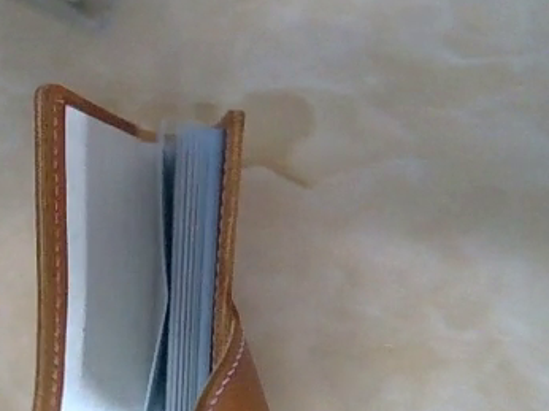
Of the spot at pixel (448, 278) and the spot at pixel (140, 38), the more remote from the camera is the spot at pixel (140, 38).
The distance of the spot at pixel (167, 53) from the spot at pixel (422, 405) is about 13.2cm.
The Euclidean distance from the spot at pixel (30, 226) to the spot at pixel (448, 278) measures 14.2cm.
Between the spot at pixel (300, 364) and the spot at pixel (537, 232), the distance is 7.3cm.
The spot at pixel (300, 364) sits 18.7cm from the camera.
